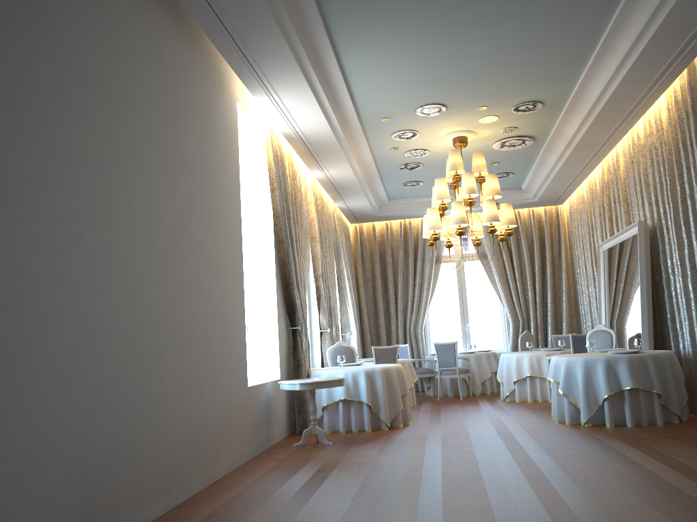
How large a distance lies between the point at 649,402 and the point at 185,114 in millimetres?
6140

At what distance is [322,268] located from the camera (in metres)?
10.7

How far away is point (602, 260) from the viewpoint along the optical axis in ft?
34.5

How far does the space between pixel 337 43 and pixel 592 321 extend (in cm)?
881

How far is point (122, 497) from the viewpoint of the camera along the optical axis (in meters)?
3.91

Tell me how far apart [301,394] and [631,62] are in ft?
18.8

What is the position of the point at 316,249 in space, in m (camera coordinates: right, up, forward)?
(-0.56, 0.21, 10.50)

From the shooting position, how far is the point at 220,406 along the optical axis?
574 cm

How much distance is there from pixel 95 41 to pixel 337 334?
25.3 ft

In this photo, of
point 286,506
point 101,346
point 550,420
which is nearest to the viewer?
point 101,346

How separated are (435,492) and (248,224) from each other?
189 inches

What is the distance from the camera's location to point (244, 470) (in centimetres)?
592

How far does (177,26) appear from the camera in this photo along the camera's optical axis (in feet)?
18.0

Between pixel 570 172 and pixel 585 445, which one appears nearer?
pixel 585 445

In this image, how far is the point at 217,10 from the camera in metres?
5.18

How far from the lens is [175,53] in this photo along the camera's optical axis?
17.6 feet

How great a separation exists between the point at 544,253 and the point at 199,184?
10.3 m

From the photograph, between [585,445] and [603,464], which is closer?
[603,464]

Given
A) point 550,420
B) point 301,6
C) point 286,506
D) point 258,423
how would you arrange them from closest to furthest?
point 286,506 < point 301,6 < point 258,423 < point 550,420

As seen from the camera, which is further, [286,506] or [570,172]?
[570,172]

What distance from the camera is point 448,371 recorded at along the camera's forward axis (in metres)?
11.6

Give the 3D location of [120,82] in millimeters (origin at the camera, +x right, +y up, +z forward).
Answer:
(-1637, 1284, 4339)

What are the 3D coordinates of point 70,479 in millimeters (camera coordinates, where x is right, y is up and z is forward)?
(-1563, -1230, 3392)
